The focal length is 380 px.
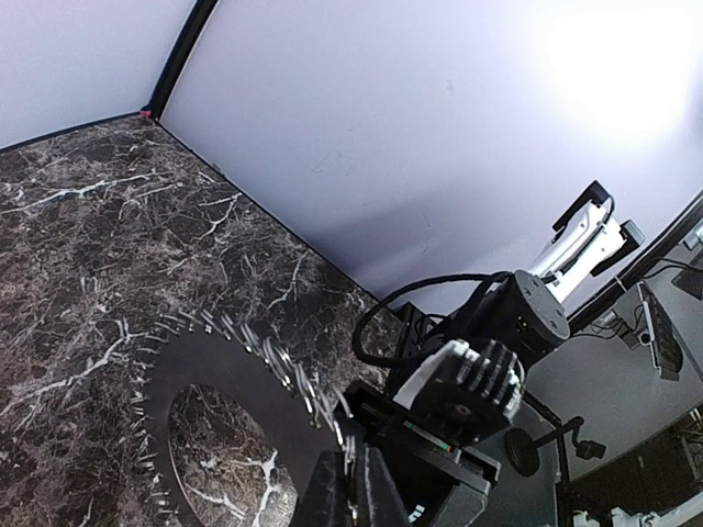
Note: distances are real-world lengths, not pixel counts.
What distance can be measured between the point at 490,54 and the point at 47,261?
73.2cm

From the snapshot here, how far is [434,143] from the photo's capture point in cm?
64.3

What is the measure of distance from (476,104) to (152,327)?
1.997 feet

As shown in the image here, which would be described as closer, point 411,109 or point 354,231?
point 411,109

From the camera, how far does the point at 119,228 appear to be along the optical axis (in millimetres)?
469

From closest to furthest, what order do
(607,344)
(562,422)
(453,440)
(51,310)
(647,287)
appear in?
(453,440) → (51,310) → (647,287) → (607,344) → (562,422)

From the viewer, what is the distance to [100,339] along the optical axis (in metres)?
0.35

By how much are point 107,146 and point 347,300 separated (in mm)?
522

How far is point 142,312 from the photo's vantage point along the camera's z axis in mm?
414

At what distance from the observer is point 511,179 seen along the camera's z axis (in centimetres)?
62.7

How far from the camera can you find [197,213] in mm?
595

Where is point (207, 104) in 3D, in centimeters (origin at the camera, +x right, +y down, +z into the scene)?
(-29.4, -34.9, 73.4)

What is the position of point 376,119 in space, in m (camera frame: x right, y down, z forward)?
(0.062, -0.267, 0.653)

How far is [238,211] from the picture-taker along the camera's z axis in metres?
0.67

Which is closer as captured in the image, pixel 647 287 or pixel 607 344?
pixel 647 287

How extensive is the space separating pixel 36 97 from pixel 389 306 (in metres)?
0.78

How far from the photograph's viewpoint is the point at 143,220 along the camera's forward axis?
0.51 metres
